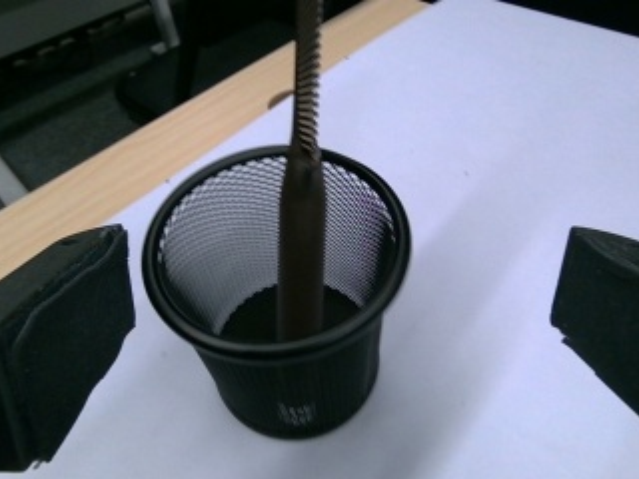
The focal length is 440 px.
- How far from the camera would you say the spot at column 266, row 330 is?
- I'd estimate 0.226 m.
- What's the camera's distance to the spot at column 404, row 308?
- About 0.236 m.
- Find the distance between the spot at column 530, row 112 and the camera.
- I'd estimate 0.343 m.
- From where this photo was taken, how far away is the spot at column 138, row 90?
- It's roughly 0.805 m from the lens.
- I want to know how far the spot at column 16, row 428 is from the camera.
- 0.060 m from the camera.
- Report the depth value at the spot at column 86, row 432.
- Around 0.201 m.
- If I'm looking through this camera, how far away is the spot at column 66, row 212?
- I'd say 0.319 m.
